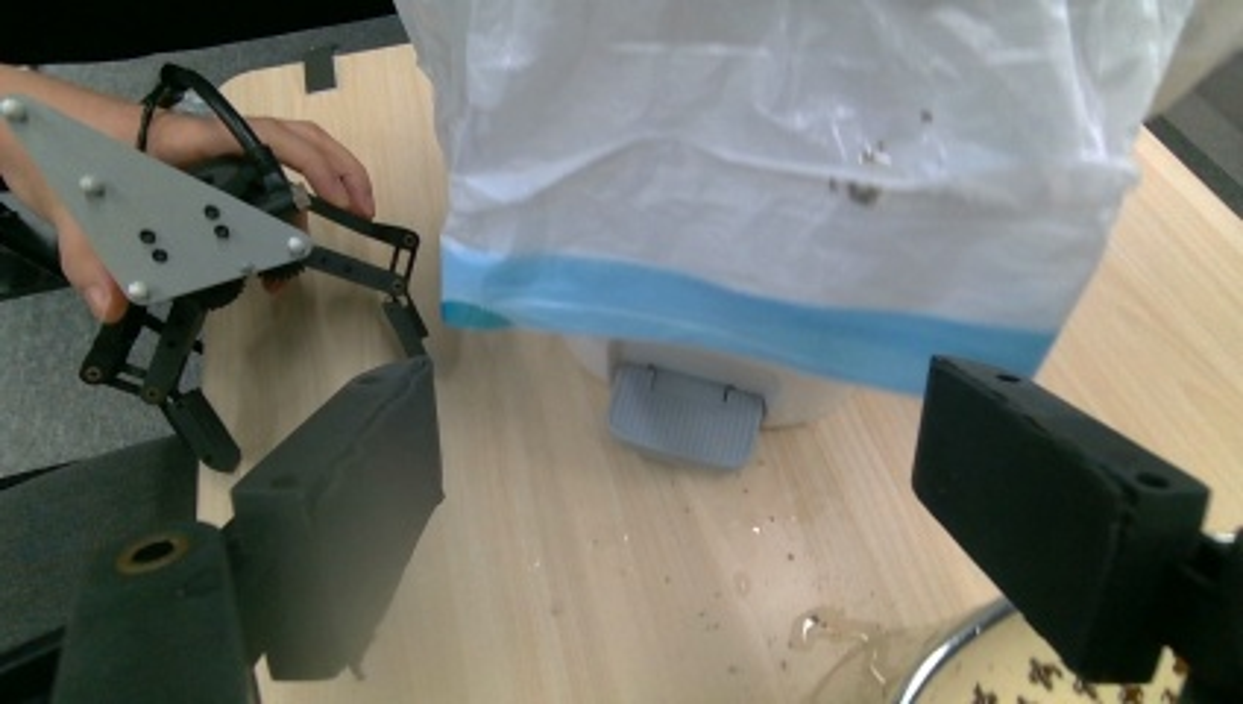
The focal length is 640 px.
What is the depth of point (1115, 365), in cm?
33.6
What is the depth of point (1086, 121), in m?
0.103
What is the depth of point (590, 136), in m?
0.139
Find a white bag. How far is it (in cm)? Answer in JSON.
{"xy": [801, 183], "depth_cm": 12.5}
